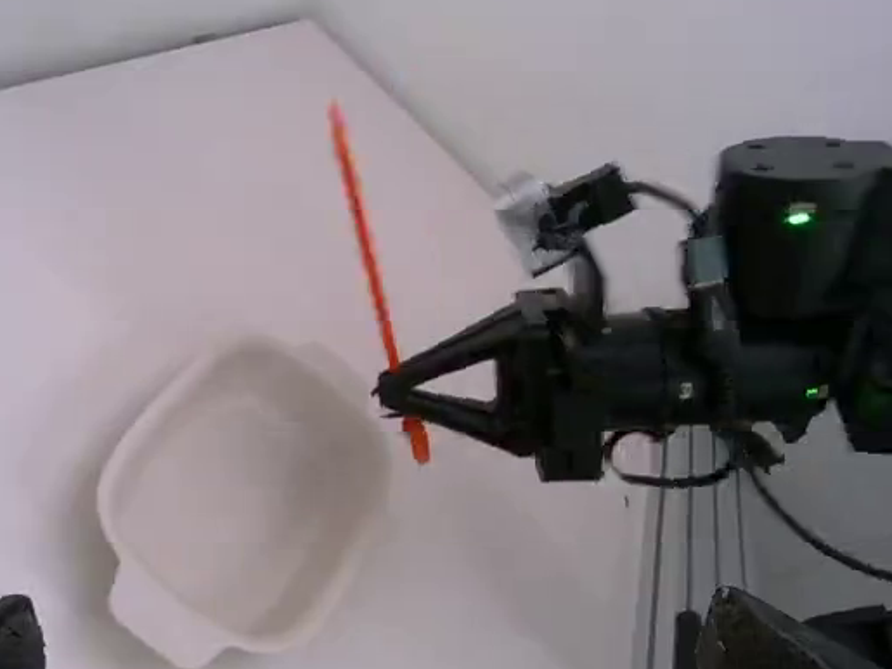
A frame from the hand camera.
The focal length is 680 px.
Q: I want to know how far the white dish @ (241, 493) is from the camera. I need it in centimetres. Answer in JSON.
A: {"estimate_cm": 42.2}
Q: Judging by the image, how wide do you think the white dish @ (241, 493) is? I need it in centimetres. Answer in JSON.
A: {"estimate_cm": 14.9}
